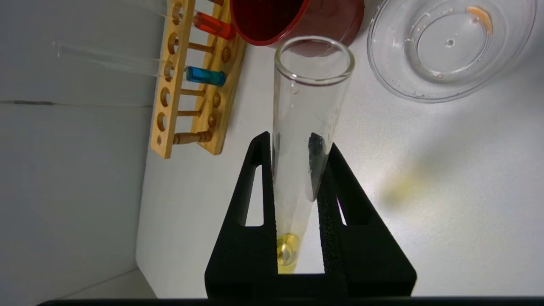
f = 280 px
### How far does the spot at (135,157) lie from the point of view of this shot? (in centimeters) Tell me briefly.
I'd estimate 55.7 centimetres.

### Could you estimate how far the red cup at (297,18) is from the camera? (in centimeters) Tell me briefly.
The depth is 18.2 centimetres.

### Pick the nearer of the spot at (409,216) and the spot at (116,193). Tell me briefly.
That's the spot at (409,216).

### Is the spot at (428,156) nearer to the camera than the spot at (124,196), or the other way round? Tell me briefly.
The spot at (428,156) is closer to the camera.

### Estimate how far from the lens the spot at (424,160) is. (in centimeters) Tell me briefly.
21.9 centimetres or so.

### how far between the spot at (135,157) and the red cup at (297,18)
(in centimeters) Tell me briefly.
48.6 centimetres or so.

